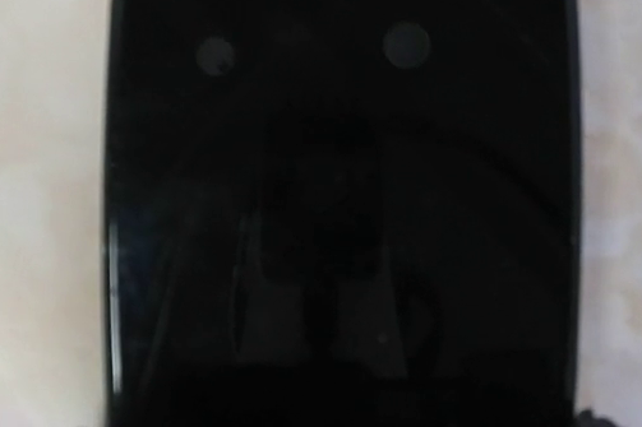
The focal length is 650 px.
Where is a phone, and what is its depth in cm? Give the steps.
Location: (343, 130)
Edges: (106, 123), (580, 123)
Size in the image = 580 − 106 = 474 px
Real size ≈ 7.0 cm
Depth = focal length × real size ÷ size in the image = 650 × 7.0 ÷ 474 = 9.6 cm
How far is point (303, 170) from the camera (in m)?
0.09
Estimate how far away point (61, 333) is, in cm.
9.5
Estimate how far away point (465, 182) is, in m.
0.09
